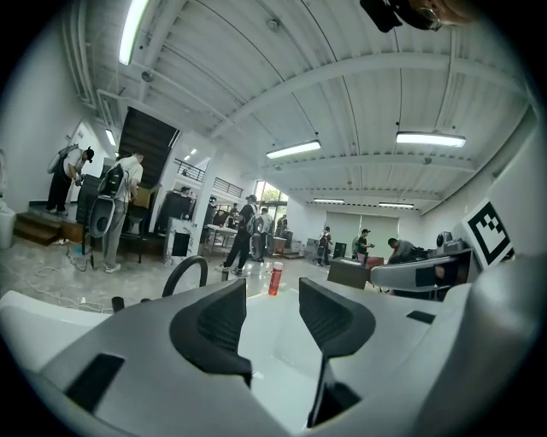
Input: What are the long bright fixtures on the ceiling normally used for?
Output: Lighting the room
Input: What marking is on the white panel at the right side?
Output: Black and white square fiducial-style marker
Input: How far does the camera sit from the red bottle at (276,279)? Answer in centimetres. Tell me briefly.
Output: Approximately 108cm.
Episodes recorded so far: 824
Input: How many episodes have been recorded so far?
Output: 824 episodes
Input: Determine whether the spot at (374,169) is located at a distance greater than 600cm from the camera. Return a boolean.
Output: False
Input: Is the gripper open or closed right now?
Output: The gripper is open.
